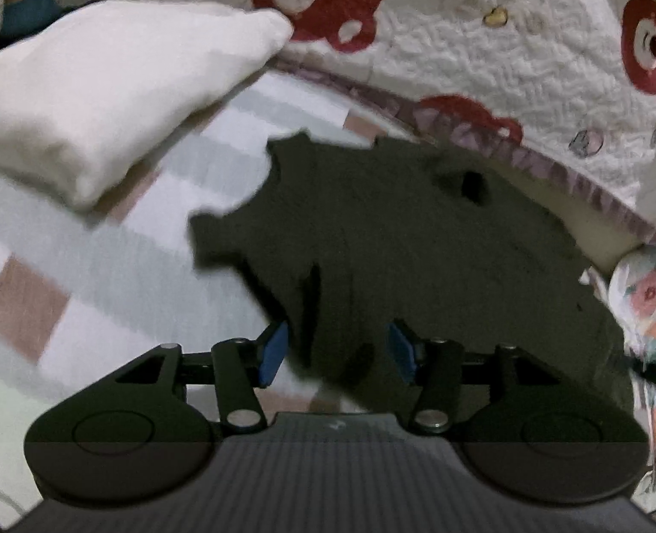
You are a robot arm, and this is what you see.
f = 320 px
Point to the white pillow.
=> 118,84
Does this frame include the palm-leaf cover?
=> No.
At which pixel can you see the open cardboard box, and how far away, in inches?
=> Not in this picture.
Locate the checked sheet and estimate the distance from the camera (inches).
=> 118,260, 7.3 inches
